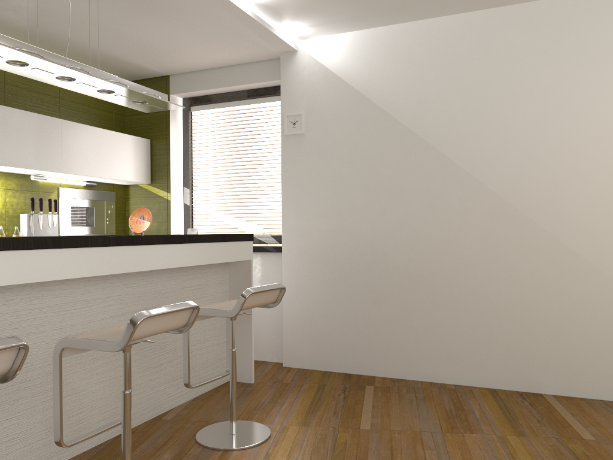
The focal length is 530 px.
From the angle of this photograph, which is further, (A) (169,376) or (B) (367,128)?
(B) (367,128)

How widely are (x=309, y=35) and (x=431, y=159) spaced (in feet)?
4.73

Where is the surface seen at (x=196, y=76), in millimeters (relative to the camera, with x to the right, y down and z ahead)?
(-1036, -1449, 5009)

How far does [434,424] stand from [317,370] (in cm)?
141

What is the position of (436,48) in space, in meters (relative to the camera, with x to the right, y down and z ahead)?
(0.98, -1.37, 4.00)

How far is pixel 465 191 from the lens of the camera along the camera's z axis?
154 inches

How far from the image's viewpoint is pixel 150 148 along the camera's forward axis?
5221 millimetres

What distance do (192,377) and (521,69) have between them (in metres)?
3.17

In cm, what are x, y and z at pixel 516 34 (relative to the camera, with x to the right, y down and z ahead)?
(149, -139, 378)

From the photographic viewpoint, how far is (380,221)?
418cm

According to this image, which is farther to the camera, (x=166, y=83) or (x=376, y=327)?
(x=166, y=83)

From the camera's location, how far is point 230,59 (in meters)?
4.67

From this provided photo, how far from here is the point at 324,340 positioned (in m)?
4.37

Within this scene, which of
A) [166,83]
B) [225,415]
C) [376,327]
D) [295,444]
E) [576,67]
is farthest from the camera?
[166,83]

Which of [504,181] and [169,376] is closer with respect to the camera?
[169,376]

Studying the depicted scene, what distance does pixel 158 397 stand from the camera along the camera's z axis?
3346mm

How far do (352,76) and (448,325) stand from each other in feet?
6.86

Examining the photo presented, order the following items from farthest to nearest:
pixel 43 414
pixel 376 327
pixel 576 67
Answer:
pixel 376 327 > pixel 576 67 > pixel 43 414

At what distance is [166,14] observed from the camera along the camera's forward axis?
369 centimetres

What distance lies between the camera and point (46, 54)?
2699 millimetres

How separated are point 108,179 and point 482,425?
11.9 ft

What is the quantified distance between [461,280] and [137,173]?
3100mm

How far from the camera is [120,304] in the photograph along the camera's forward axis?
305 cm
